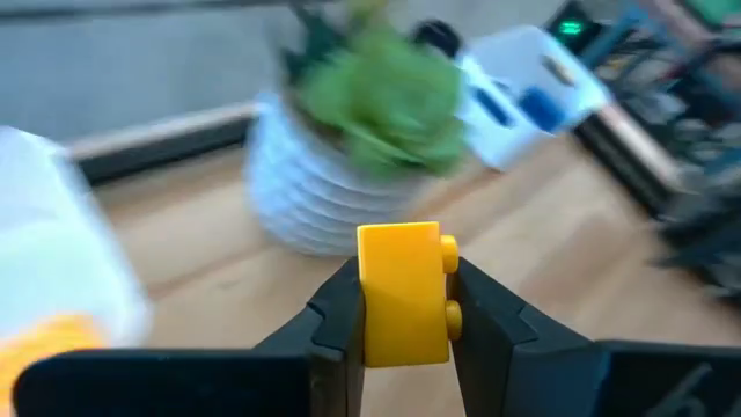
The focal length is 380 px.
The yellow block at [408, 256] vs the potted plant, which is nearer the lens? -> In this photo, of the yellow block at [408, 256] and the potted plant, the one closer to the camera is the yellow block.
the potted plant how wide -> The real-world width of the potted plant is close to 13 cm.
